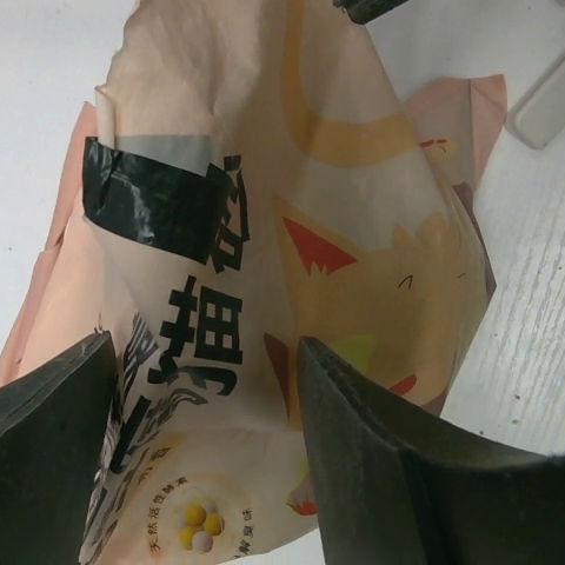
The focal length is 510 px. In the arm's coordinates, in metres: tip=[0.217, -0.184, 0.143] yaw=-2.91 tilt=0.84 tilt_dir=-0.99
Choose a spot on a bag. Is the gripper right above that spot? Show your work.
Bag: at (265, 220)
Spot straight below the gripper: (206, 344)
Gap right in the image ≈ 0.019 m
Gap up in the image ≈ 0.036 m
Image right, in the arm's axes = (cos(yaw), sin(yaw)) = (cos(-2.91), sin(-2.91)) = (-0.973, -0.230)
Image up, in the arm's axes = (-sin(yaw), cos(yaw)) = (0.230, -0.973)
Move = gap right × image right + gap up × image up = 0.019 × (-0.973, -0.230) + 0.036 × (0.230, -0.973) = (-0.010, -0.039) m
Goal = tip + move = (0.217, -0.184) + (-0.010, -0.039) = (0.207, -0.223) m
Length of the move = √((-0.010)² + (-0.039)²) = 0.040 m
Lined up (within 0.02 m)? 0.040 ≥ 0.02, so no
